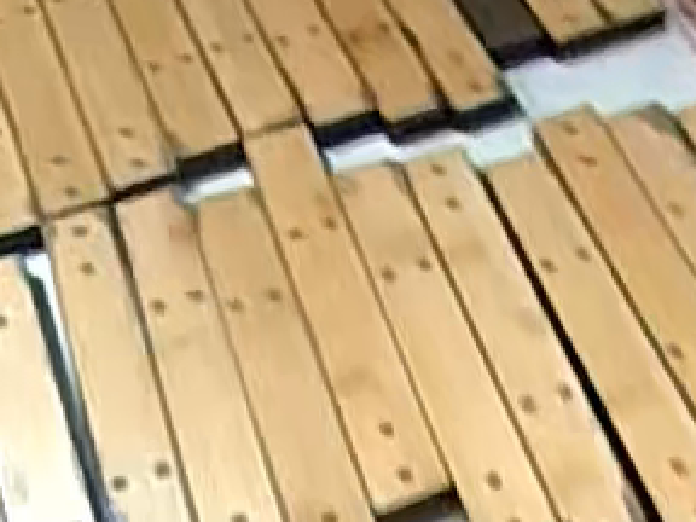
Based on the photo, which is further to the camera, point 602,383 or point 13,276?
point 13,276

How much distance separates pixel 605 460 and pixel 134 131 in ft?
0.850

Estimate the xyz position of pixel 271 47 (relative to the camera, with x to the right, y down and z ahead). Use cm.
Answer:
(-3.6, -10.0, 65.4)

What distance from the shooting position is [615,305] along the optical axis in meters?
0.537

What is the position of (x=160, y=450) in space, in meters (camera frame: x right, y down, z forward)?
(-0.067, 0.068, 0.516)

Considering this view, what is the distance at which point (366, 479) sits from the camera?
0.501m

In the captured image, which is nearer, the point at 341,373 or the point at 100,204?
the point at 341,373

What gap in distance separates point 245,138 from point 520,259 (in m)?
0.137

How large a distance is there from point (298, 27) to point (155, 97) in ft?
0.249

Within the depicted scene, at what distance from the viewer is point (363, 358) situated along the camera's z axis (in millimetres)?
530

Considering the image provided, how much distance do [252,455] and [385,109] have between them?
0.187m

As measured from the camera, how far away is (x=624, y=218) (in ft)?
1.851

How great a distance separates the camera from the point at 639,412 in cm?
50.2

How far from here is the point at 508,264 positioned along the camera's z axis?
1.823 feet

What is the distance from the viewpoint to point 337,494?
1.626 feet

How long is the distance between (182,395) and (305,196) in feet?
0.333

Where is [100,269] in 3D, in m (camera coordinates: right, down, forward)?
(-0.099, 0.003, 0.575)

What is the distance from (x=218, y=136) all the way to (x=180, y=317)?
0.335 feet

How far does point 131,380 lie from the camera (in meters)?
0.539

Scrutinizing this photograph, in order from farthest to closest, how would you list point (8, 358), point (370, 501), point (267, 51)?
point (267, 51) → point (8, 358) → point (370, 501)

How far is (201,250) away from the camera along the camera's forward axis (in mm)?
578

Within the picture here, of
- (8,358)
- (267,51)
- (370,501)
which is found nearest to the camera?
(370,501)

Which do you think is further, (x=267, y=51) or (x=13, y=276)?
(x=267, y=51)
